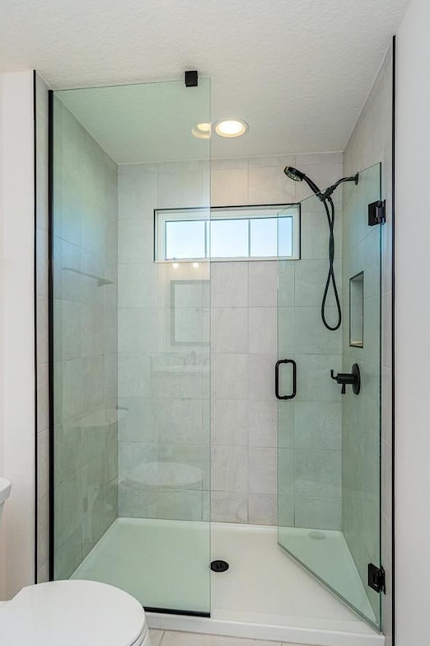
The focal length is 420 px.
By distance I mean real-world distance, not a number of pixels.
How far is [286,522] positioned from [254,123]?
2283 mm

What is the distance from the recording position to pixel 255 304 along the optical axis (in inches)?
107

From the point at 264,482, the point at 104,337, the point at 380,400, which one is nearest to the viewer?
the point at 380,400

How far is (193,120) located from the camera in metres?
1.94

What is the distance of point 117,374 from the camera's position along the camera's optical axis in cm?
208

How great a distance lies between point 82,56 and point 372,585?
8.17ft

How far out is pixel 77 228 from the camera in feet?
6.76

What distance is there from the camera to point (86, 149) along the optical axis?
6.91 ft

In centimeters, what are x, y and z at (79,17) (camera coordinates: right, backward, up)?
(-48, -153, 109)

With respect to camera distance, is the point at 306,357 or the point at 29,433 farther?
the point at 306,357

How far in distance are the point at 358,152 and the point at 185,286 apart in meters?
1.20

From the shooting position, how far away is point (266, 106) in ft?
6.92

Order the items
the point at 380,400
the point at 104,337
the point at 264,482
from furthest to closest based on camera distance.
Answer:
the point at 264,482 → the point at 104,337 → the point at 380,400

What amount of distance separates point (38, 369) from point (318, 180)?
2.00 meters

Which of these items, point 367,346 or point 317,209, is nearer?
point 367,346

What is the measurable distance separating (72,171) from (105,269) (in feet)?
1.61

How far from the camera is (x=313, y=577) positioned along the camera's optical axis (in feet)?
7.06

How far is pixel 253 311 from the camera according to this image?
271 cm

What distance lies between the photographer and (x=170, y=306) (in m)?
1.96

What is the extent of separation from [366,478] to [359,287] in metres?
0.92

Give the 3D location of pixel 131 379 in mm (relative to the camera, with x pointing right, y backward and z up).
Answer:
(-413, -2056, -279)

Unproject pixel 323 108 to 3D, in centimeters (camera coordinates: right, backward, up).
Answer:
(54, -213, 107)
